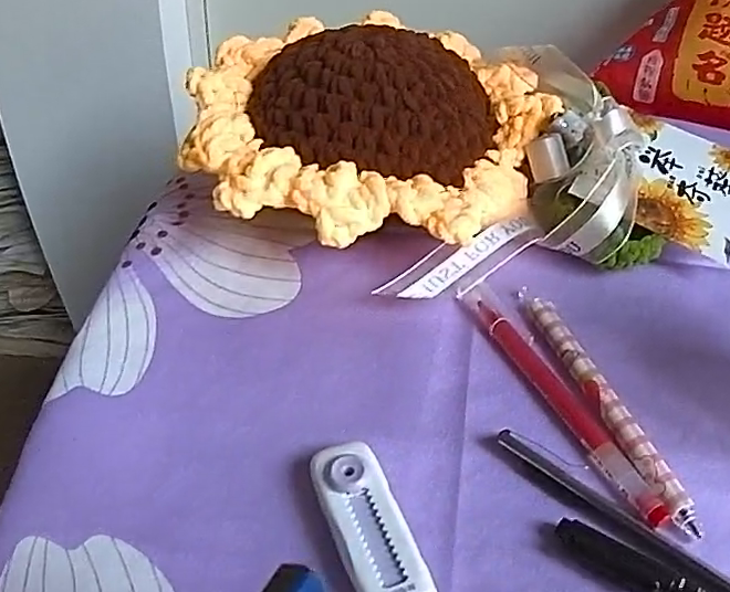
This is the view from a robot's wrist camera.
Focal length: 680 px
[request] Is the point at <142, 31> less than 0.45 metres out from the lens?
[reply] no
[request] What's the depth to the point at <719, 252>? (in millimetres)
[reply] The depth is 305 millimetres.
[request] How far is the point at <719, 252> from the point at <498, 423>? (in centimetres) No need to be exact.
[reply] Close to 15 centimetres.
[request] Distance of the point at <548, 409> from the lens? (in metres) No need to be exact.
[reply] Looks like 0.27 metres.
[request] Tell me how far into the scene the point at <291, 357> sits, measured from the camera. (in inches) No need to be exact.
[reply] The depth is 12 inches.
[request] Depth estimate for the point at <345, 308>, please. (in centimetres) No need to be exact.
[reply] Around 31 centimetres.
